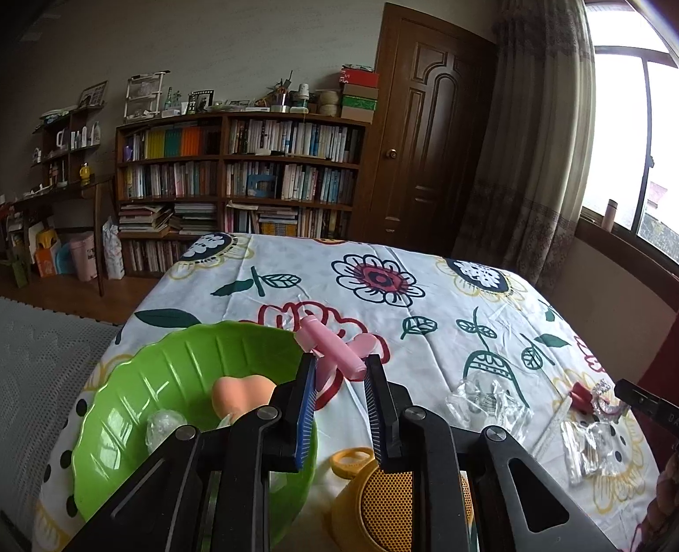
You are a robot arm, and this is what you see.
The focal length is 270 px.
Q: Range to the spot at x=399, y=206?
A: I'd estimate 70.7 inches.
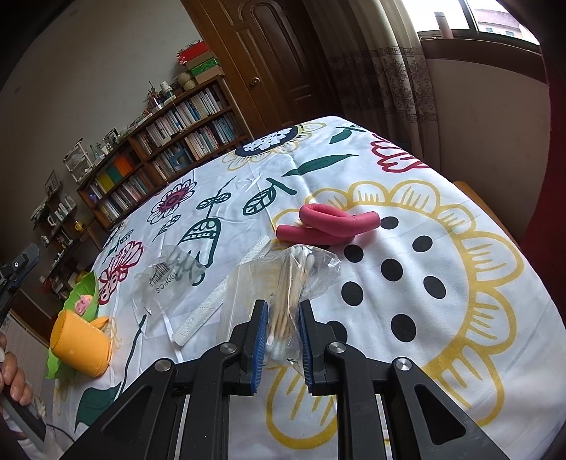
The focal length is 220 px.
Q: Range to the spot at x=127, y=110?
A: I'd estimate 45.0 inches.
